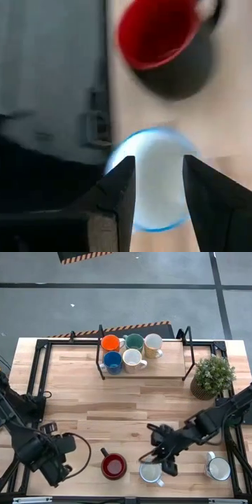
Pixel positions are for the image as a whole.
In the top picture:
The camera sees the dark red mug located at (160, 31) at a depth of 0.278 meters.
